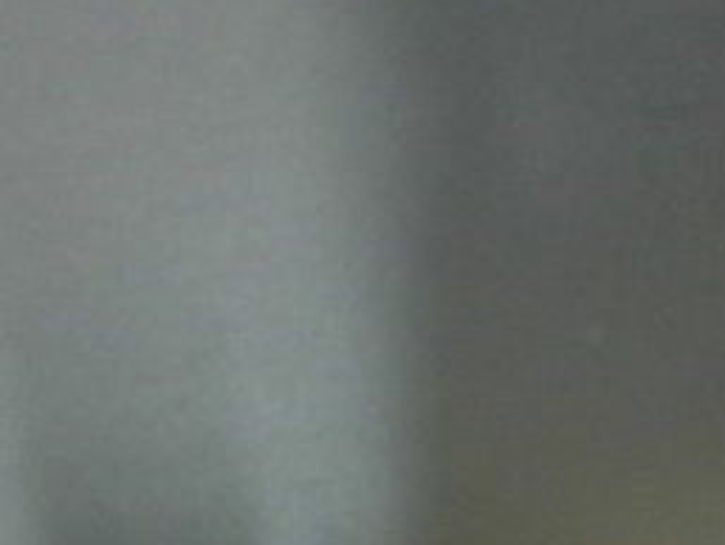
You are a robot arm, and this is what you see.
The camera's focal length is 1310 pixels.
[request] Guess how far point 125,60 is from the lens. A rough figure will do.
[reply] About 16 cm.
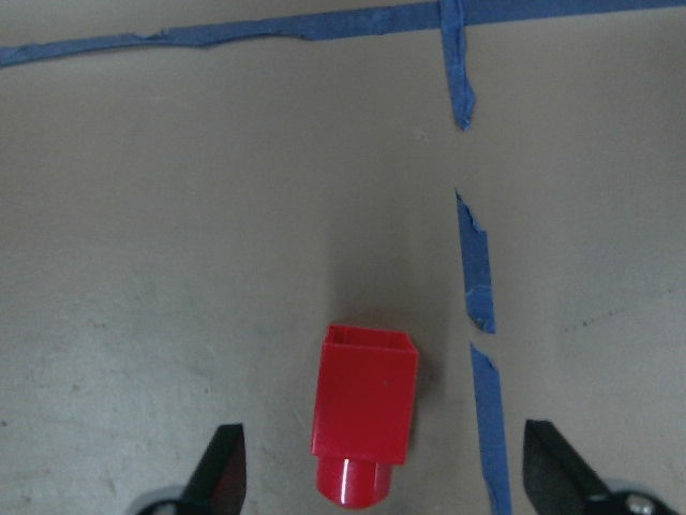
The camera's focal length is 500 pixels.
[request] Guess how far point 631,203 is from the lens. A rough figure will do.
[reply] About 19 cm.
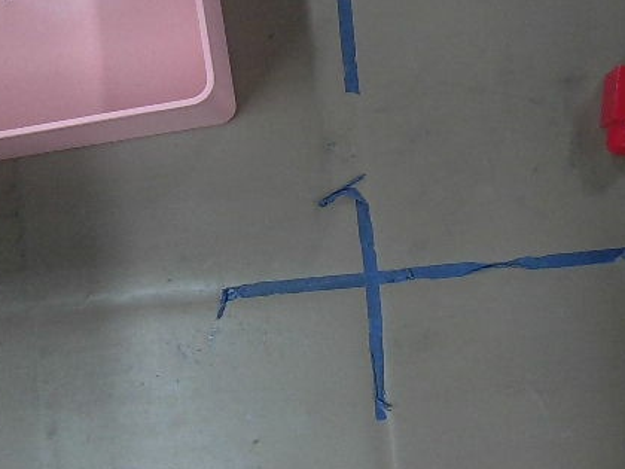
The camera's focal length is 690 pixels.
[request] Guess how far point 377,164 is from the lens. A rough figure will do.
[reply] About 50 cm.
